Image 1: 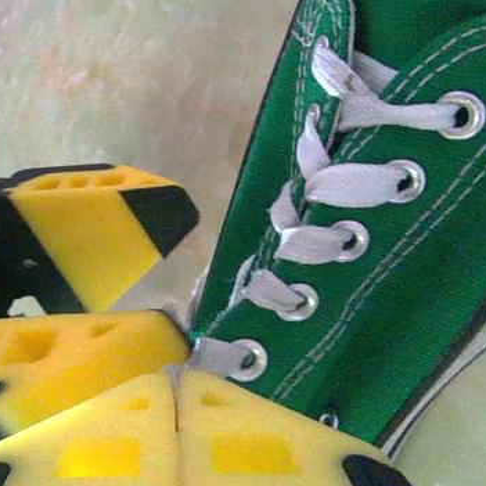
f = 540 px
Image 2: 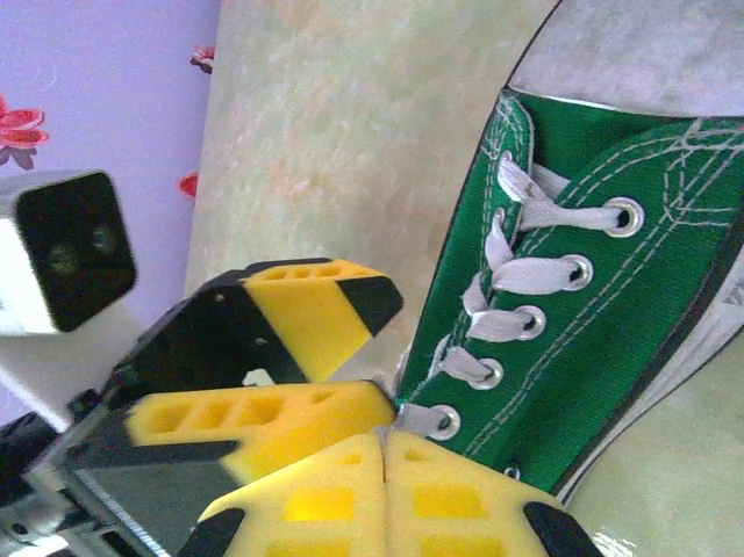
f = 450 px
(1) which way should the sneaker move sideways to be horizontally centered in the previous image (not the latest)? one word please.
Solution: left
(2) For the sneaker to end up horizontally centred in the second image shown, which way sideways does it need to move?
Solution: left
